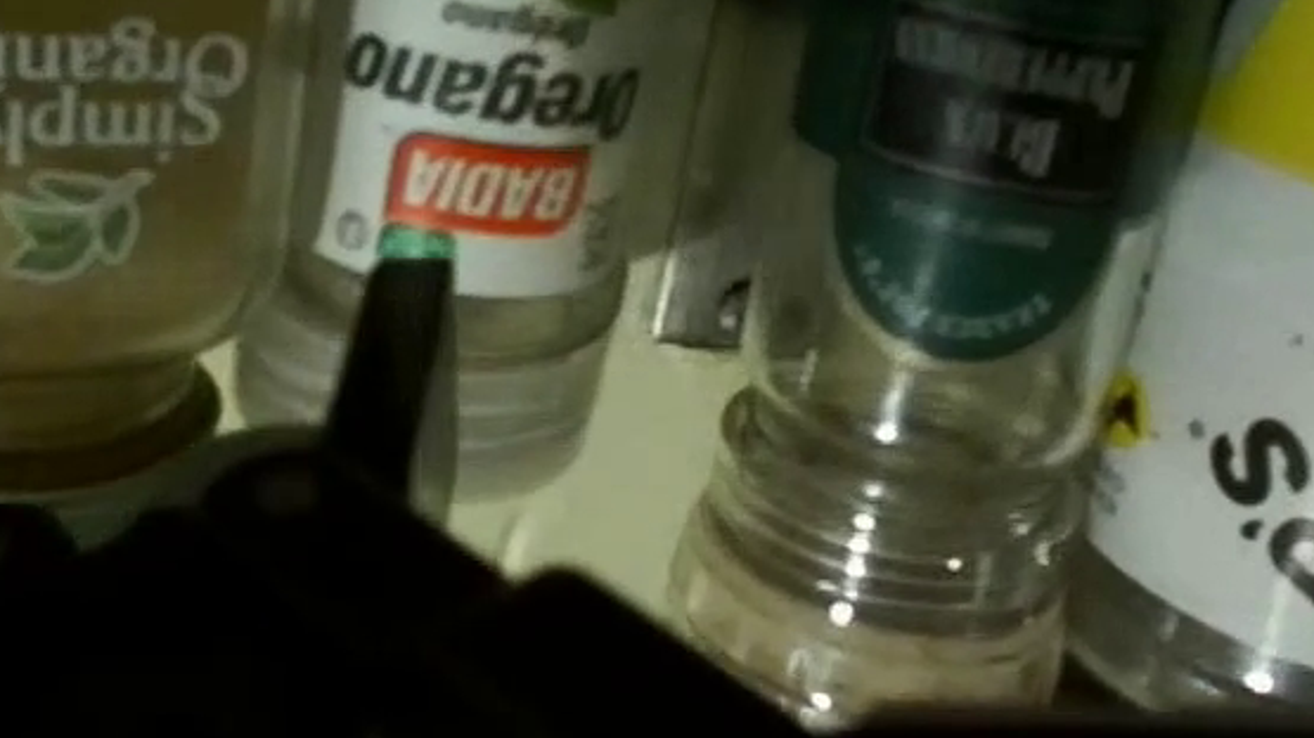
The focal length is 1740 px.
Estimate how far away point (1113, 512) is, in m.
0.217
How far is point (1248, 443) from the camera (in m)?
0.201
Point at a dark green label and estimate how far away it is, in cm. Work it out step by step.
Location: (1009, 27)
Endpoints: (806, 50), (1171, 133)
Apparent size = sqrt((1171 - 806)^2 + (133 - 50)^2) = 374 px
Physical size: about 4.0 cm
Depth = focal length * physical size / apparent size = 1740 * 4.0 / 374 = 18.6 cm
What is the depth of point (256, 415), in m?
0.201
